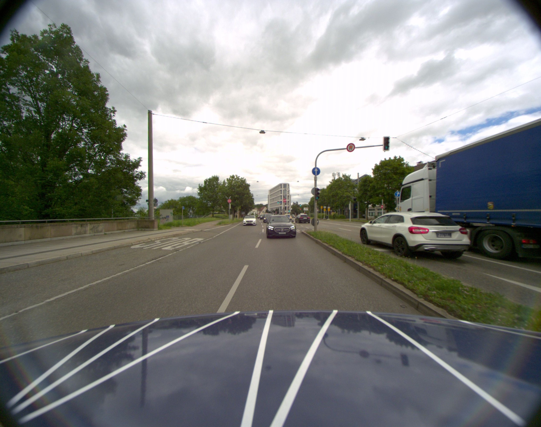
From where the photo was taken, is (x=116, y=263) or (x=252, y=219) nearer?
(x=116, y=263)

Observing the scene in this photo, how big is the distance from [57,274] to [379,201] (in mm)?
38113

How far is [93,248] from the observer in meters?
8.64

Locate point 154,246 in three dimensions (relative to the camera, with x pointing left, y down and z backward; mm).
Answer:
(6136, 1642, -9923)

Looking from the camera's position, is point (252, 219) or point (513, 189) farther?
point (252, 219)

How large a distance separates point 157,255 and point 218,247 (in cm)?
277

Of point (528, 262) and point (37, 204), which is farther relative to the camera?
point (37, 204)

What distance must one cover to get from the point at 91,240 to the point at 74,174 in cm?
830

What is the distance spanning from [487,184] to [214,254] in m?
10.1

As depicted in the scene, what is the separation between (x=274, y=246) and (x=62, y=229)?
1146 cm

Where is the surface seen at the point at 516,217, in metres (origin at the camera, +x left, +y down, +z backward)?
(-7.15, 0.06, -5.54)

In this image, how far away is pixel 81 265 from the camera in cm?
650

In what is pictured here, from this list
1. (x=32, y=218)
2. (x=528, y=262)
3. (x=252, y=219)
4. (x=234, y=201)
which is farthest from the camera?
(x=234, y=201)

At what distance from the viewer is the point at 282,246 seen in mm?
10094

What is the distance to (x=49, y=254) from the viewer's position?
7.29 m

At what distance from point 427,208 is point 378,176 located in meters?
26.8

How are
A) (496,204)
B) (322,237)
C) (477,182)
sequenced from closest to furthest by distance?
(496,204)
(477,182)
(322,237)

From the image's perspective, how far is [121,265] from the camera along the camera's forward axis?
6.49 metres

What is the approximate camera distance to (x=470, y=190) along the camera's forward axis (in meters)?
6.87

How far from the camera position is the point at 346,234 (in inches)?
603

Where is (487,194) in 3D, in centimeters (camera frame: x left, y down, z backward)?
(-715, -69, -628)

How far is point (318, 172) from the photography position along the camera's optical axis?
43.3ft

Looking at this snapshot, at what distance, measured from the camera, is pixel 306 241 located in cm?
1134
